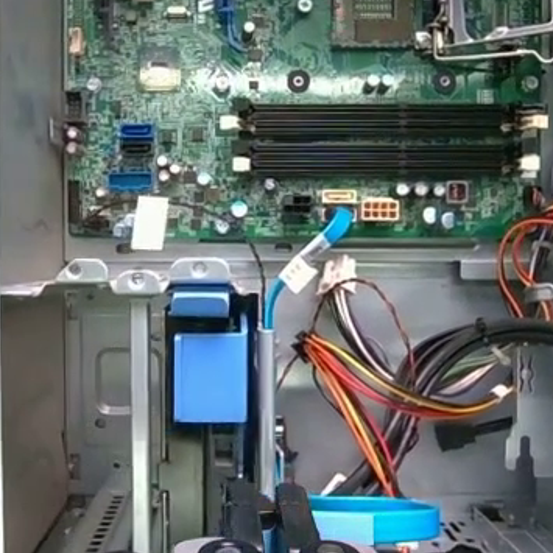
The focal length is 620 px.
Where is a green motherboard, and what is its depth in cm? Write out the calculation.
Pixel: (243, 59)
Edge pixels: (65, 61), (539, 69)
Span in pixels = √((539 − 65)² + (69 − 61)²) = 474 px
Actual span ≈ 24.5 cm
Distance = focal length × actual span / span in pixels = 620 × 24.5 / 474 = 32.0 cm
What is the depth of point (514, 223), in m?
0.300
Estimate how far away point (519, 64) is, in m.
0.315
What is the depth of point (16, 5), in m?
0.259
